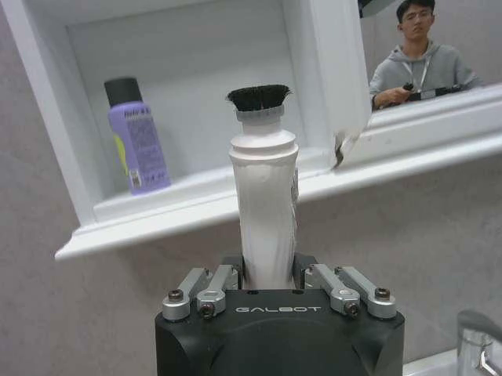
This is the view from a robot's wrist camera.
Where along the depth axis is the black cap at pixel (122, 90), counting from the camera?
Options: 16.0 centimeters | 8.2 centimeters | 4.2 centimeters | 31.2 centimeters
31.2 centimeters
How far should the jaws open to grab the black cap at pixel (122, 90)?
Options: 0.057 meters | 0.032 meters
0.032 meters
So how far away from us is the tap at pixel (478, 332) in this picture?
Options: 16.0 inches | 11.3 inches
16.0 inches
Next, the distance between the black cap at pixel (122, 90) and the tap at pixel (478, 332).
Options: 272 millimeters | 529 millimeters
529 millimeters
